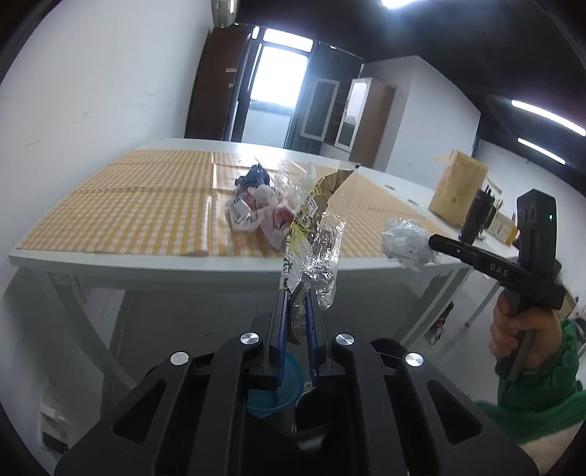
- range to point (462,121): 2.4 meters
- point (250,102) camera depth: 3.2 meters
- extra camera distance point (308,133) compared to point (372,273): 3.0 meters
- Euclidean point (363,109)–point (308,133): 1.2 meters
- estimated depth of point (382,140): 2.6 meters
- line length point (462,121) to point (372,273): 3.8 meters
